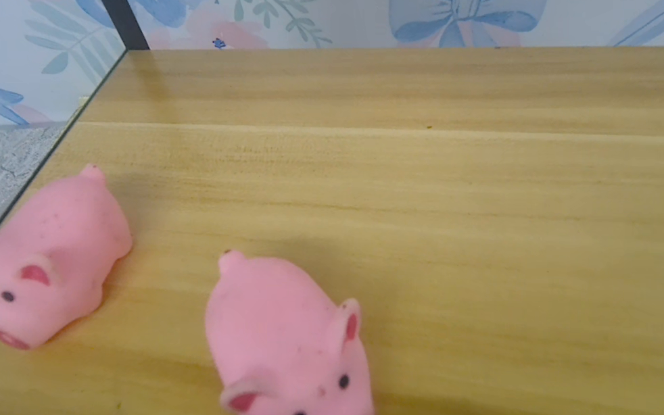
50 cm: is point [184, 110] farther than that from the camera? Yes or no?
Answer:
no
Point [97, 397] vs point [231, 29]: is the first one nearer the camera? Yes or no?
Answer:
yes
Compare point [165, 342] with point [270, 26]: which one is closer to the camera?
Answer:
point [165, 342]
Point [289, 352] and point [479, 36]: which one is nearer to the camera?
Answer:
point [289, 352]
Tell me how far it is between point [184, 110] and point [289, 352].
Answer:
roughly 13.1 cm
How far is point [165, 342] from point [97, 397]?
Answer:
roughly 2.0 cm
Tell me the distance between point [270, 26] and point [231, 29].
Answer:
roughly 3.9 cm
